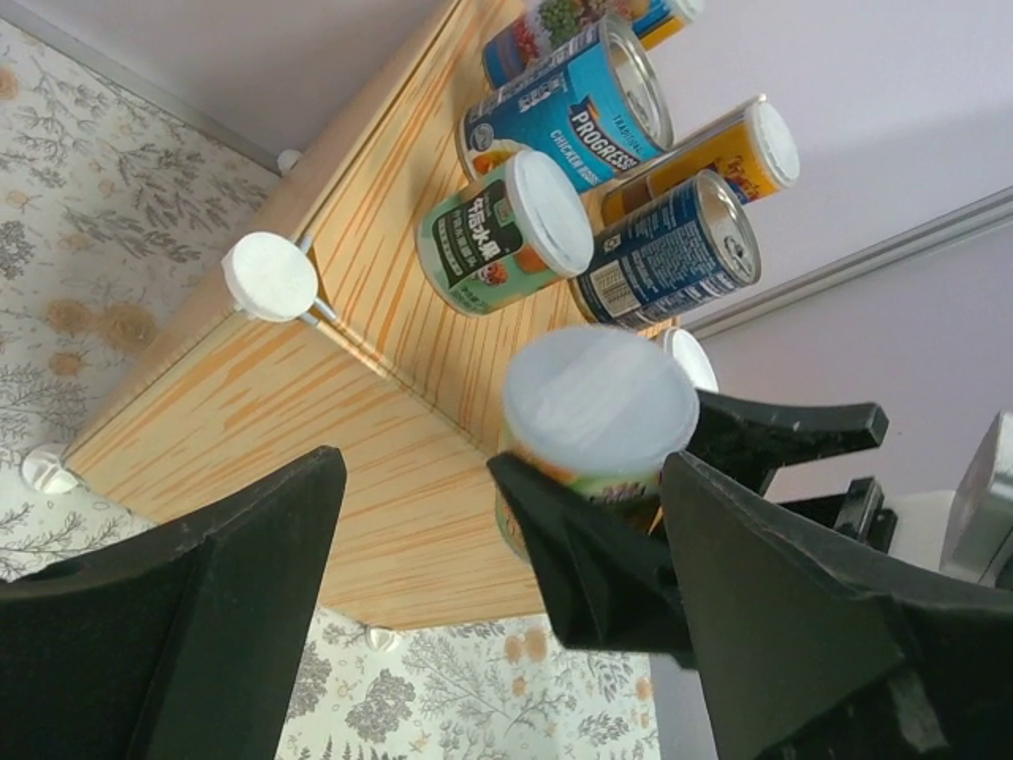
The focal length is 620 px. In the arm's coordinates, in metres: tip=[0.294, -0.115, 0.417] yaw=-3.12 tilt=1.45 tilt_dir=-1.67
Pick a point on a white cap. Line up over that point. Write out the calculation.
White cap: pixel (273, 281)
Where the gripper would land: (30, 632)
Error right in the image ≈ -0.026 m (measured parallel to the ground, though from here the point appears right of the landing spot)
Error up in the image ≈ 0.095 m
Image right, in the arm's axes = (cos(yaw), sin(yaw)) = (cos(-3.12), sin(-3.12)) = (-1.000, -0.022)
Image up, in the arm's axes = (-sin(yaw), cos(yaw)) = (0.022, -1.000)
Move = error right × image right + error up × image up = -0.026 × (-1.000, -0.022) + 0.095 × (0.022, -1.000) = (0.028, -0.094) m
Goal = tip + move = (0.294, -0.115) + (0.028, -0.094) = (0.322, -0.209) m
Distance to move = √(0.028² + (-0.094)²) = 0.098 m
Lined up to begin with (within 0.02 m)? 0.098 ≥ 0.02, so no
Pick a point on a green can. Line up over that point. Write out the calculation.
Green can: pixel (508, 236)
Where the gripper would land: (30, 632)
Error right in the image ≈ 0.061 m
Error up in the image ≈ 0.153 m
Image right, in the arm's axes = (cos(yaw), sin(yaw)) = (cos(-3.12), sin(-3.12)) = (-1.000, -0.022)
Image up, in the arm's axes = (-sin(yaw), cos(yaw)) = (0.022, -1.000)
Move = error right × image right + error up × image up = 0.061 × (-1.000, -0.022) + 0.153 × (0.022, -1.000) = (-0.058, -0.154) m
Goal = tip + move = (0.294, -0.115) + (-0.058, -0.154) = (0.236, -0.269) m
Distance to move = √((-0.058)² + (-0.154)²) = 0.165 m
Lined up to begin with (within 0.02 m)? 0.165 ≥ 0.02, so no
